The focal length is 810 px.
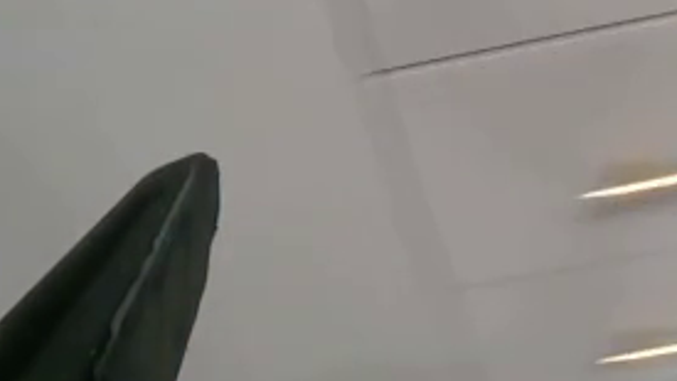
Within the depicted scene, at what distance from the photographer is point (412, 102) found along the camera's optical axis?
0.480m

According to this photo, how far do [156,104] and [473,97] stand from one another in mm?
183

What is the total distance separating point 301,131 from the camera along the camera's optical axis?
49.8 centimetres

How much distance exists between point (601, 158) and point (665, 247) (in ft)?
0.390

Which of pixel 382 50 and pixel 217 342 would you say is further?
pixel 217 342

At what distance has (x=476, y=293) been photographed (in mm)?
617

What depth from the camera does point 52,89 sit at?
1.563 feet

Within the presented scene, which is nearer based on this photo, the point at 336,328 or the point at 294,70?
the point at 294,70

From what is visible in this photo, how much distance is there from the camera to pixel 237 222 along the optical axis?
0.558 m

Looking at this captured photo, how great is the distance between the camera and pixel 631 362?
27.20 inches

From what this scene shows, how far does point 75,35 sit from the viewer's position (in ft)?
1.475

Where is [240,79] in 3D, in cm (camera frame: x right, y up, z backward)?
(-5.4, 6.3, -47.0)

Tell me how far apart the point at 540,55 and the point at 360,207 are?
0.165 metres

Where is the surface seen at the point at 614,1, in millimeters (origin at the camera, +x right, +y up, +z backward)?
(150, 104, -424)

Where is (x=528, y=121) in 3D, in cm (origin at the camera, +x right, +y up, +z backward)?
(11.7, 4.3, -48.8)

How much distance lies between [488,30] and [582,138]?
0.107 m

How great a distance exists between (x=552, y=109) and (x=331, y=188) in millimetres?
152

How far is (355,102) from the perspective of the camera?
0.481 m

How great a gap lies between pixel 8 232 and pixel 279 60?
23.0 centimetres

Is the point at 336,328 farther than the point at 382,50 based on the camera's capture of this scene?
Yes

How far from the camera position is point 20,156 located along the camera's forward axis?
0.514 metres
